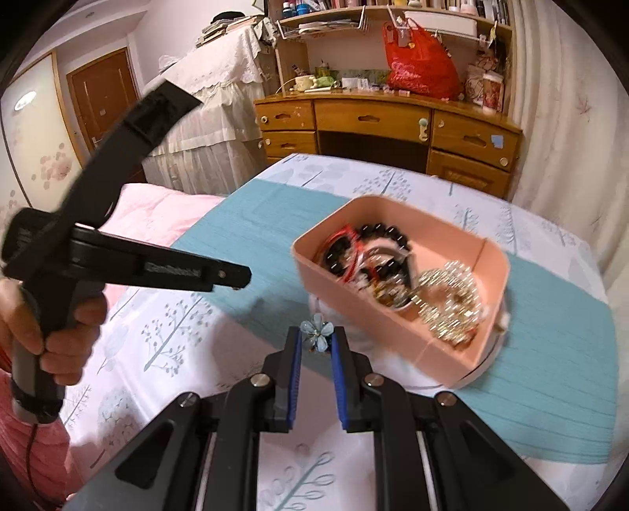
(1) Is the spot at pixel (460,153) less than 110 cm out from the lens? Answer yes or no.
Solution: Yes
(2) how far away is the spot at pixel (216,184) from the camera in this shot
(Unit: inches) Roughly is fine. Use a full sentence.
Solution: The depth of the spot at pixel (216,184) is 55 in.
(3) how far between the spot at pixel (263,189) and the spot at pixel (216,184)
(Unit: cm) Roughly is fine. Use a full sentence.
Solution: distance from the spot at pixel (263,189) to the spot at pixel (216,184) is roughly 121 cm
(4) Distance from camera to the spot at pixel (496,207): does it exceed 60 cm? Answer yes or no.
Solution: No
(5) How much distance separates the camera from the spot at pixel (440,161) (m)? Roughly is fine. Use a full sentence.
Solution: The spot at pixel (440,161) has a depth from the camera of 0.76 m.
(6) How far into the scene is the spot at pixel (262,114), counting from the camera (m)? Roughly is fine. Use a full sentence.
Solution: The spot at pixel (262,114) has a depth from the camera of 0.99 m.
